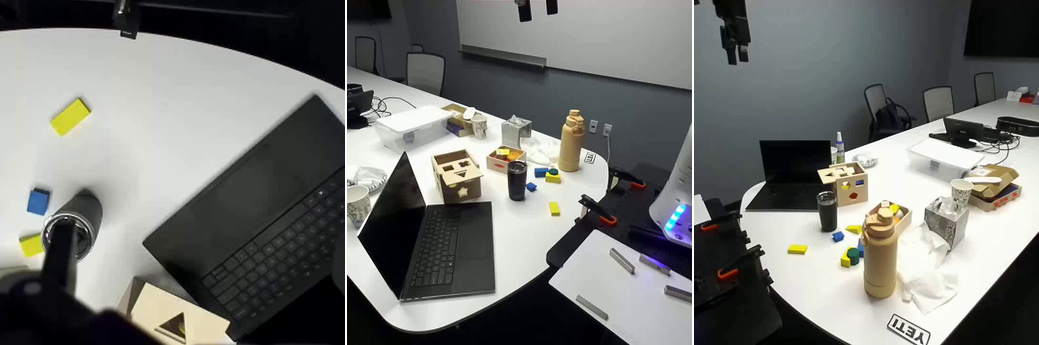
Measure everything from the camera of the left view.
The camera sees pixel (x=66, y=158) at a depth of 74.7 cm.
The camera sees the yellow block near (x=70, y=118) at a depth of 72.9 cm.
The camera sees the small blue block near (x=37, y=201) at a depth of 74.9 cm.
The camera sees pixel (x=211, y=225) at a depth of 76.8 cm.
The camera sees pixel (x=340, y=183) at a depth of 75.9 cm.
